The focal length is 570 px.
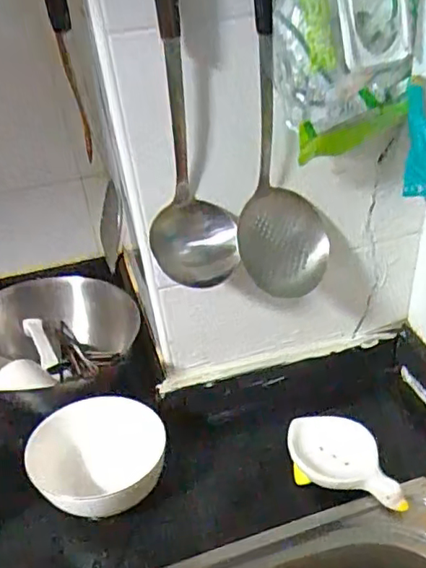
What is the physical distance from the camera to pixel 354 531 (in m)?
0.59

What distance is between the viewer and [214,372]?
2.458 ft

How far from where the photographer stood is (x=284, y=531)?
0.60m

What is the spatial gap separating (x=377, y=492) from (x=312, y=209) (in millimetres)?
327

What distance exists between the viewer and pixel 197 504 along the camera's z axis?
0.70m

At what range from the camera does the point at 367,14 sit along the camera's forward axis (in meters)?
0.52

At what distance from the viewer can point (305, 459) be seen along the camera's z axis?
65.3 centimetres

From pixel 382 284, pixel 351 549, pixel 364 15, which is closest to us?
pixel 364 15

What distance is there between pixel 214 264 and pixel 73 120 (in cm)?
34.7

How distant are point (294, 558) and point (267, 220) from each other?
371mm

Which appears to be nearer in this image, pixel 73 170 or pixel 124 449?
pixel 124 449

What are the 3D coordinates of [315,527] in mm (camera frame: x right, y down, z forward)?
(115, 273, 600)

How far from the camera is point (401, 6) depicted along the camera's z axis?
51.3 centimetres

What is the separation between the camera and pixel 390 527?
0.59 m

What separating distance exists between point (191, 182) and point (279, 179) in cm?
9.0

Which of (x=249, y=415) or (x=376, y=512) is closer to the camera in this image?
(x=376, y=512)

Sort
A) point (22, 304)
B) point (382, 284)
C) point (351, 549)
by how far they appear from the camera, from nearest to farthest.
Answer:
point (351, 549) < point (382, 284) < point (22, 304)

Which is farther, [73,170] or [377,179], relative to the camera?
[73,170]

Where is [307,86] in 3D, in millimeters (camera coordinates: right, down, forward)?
(81, -160, 523)

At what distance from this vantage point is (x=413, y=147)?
0.53m

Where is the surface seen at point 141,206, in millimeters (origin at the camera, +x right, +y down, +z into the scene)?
(-116, -119, 1021)

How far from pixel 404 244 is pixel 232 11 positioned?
0.34 meters

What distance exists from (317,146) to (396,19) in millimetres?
115
